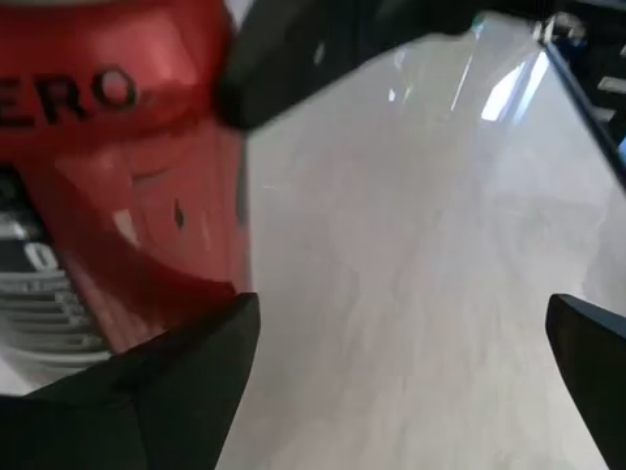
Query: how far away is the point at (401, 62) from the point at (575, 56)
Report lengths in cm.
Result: 33.0 centimeters
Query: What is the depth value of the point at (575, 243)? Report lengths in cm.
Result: 21.1 centimeters
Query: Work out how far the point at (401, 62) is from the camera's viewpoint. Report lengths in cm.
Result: 33.5 centimeters
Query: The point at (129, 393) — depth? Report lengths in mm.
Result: 61 millimeters
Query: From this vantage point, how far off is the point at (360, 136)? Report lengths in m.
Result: 0.258 meters
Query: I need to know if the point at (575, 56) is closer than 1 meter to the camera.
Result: yes
